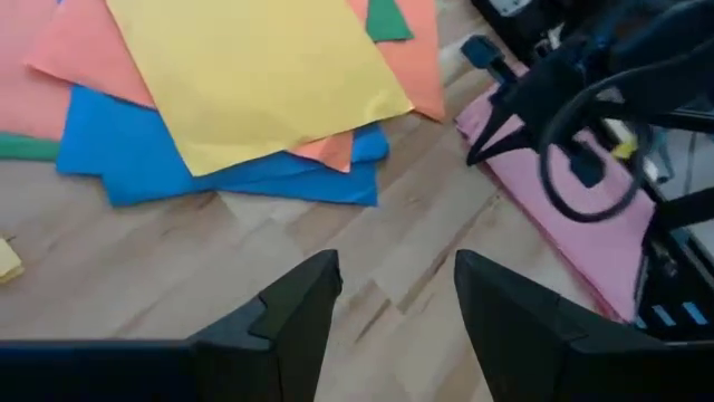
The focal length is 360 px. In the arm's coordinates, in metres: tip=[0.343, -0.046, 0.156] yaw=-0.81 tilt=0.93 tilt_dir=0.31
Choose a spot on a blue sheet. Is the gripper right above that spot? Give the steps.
Blue sheet: pixel (117, 143)
Spot straight below the gripper: (248, 328)
Error right in the picture ≈ -0.103 m
Error up in the picture ≈ 0.109 m
Picture right, in the arm's axes = (cos(yaw), sin(yaw)) = (cos(-0.81), sin(-0.81)) = (0.689, -0.724)
Picture up, in the arm's axes = (-sin(yaw), cos(yaw)) = (0.724, 0.689)
Move = error right * picture right + error up * picture up = -0.103 * (0.689, -0.724) + 0.109 * (0.724, 0.689) = (0.008, 0.150) m
Goal = tip + move = (0.343, -0.046) + (0.008, 0.150) = (0.351, 0.104) m
Length of the move = sqrt(0.008^2 + 0.150^2) = 0.150 m
Lined up (within 0.02 m)? 0.150 >= 0.02, so no
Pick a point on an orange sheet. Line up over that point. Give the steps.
Orange sheet: pixel (34, 93)
Spot straight below the gripper: (248, 328)
Error right in the picture ≈ -0.153 m
Error up in the picture ≈ 0.131 m
Picture right, in the arm's axes = (cos(yaw), sin(yaw)) = (cos(-0.81), sin(-0.81)) = (0.689, -0.724)
Picture up, in the arm's axes = (-sin(yaw), cos(yaw)) = (0.724, 0.689)
Move = error right * picture right + error up * picture up = -0.153 * (0.689, -0.724) + 0.131 * (0.724, 0.689) = (-0.011, 0.201) m
Goal = tip + move = (0.343, -0.046) + (-0.011, 0.201) = (0.332, 0.155) m
Length of the move = sqrt((-0.011)^2 + 0.201^2) = 0.201 m
Already lined up (within 0.02 m)? 0.201 >= 0.02, so no
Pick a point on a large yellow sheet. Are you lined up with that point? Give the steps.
Large yellow sheet: pixel (269, 77)
Spot straight below the gripper: (248, 328)
Error right in the picture ≈ -0.014 m (measured parallel to the ground, though from here the point appears right of the landing spot)
Error up in the picture ≈ 0.205 m
Picture right, in the arm's axes = (cos(yaw), sin(yaw)) = (cos(-0.81), sin(-0.81)) = (0.689, -0.724)
Picture up, in the arm's axes = (-sin(yaw), cos(yaw)) = (0.724, 0.689)
Move = error right * picture right + error up * picture up = -0.014 * (0.689, -0.724) + 0.205 * (0.724, 0.689) = (0.139, 0.151) m
Goal = tip + move = (0.343, -0.046) + (0.139, 0.151) = (0.482, 0.105) m
Length of the move = sqrt(0.139^2 + 0.151^2) = 0.205 m
Lined up (within 0.02 m)? 0.205 >= 0.02, so no
